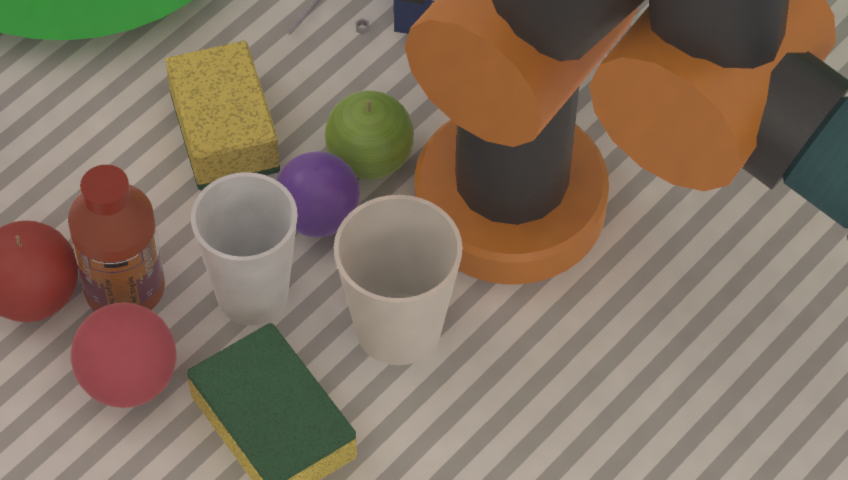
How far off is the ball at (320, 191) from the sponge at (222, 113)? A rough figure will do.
0.1 m
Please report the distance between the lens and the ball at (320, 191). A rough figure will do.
1.5 m
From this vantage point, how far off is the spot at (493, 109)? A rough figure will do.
1.4 m
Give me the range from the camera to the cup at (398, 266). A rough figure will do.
1.5 m
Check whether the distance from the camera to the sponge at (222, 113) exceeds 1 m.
yes
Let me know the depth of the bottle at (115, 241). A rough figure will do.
1.4 m
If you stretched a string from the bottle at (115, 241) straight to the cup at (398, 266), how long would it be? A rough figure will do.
0.2 m
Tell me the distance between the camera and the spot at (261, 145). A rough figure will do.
1.5 m
